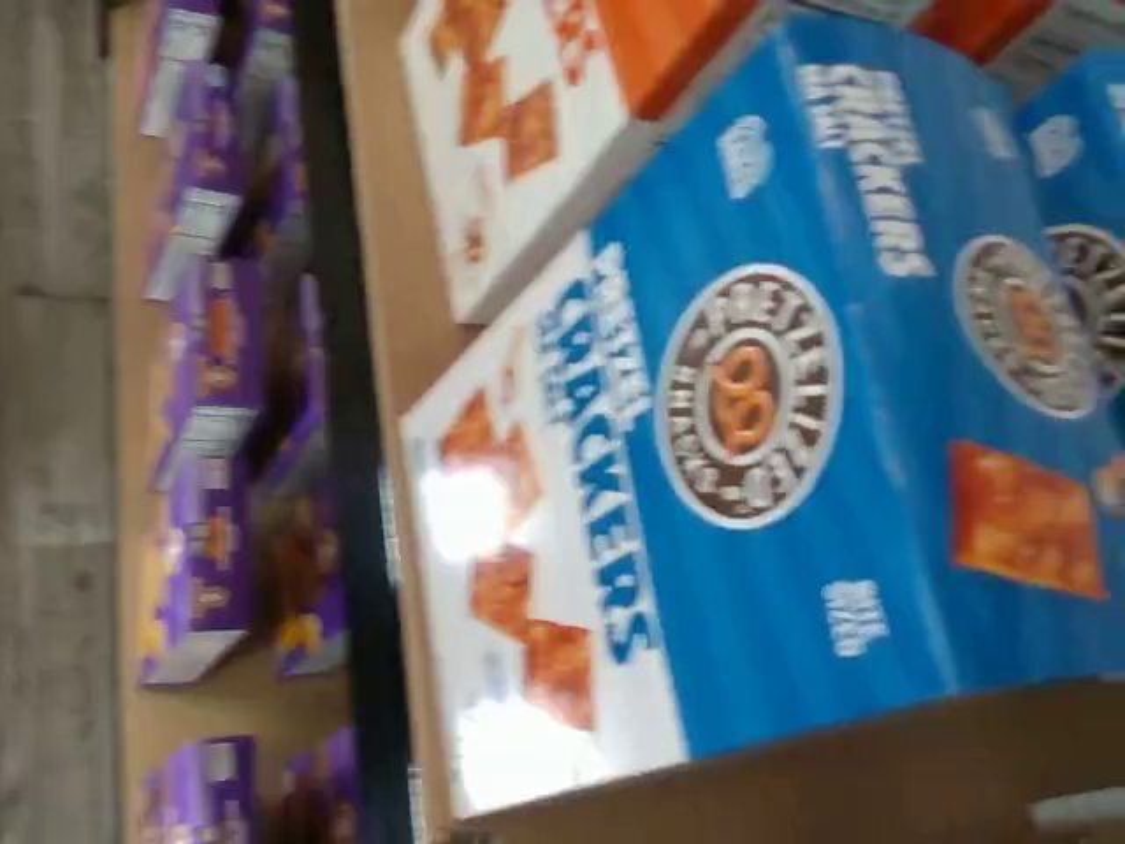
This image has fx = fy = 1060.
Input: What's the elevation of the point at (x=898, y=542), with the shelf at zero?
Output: around 20.9 centimeters
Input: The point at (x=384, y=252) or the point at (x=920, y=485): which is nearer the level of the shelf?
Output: the point at (x=384, y=252)
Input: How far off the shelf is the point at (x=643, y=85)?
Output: around 14.6 centimeters
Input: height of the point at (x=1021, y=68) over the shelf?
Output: around 18.5 centimeters
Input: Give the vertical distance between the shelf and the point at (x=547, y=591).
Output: around 8.8 centimeters
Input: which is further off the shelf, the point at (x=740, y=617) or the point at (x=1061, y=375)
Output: the point at (x=1061, y=375)
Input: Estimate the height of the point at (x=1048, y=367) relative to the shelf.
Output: around 22.0 centimeters
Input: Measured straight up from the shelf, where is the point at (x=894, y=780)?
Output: around 0.0 centimeters
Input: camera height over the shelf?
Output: around 33.8 centimeters
